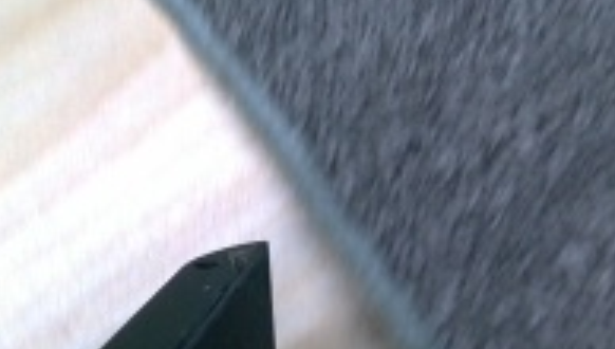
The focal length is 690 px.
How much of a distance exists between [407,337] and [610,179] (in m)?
0.047

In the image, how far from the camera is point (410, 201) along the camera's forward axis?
0.124 m

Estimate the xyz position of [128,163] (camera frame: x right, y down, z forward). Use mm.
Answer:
(-31, -2, 135)

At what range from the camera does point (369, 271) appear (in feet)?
0.393

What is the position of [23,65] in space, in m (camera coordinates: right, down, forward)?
(-0.052, -0.020, 0.146)

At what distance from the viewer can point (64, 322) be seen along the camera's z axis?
124 millimetres

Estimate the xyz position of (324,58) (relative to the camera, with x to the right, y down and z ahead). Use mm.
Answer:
(4, -22, 138)

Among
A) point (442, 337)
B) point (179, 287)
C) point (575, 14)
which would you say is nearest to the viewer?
point (179, 287)

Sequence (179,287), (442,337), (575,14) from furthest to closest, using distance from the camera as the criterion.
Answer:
(575,14)
(442,337)
(179,287)

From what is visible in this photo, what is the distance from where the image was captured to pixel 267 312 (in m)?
0.097

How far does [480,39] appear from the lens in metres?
0.135

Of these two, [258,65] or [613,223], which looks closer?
[613,223]

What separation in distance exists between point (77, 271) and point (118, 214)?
0.012 m

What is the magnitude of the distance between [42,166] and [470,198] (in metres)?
0.078

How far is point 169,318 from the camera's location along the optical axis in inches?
3.13

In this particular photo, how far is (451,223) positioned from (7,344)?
0.078 meters

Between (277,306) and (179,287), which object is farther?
(277,306)

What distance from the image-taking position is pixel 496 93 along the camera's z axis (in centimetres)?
13.0

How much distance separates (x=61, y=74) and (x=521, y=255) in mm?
93

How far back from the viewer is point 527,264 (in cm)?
11.5

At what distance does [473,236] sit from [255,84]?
0.051 metres

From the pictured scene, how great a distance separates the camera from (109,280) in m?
0.126
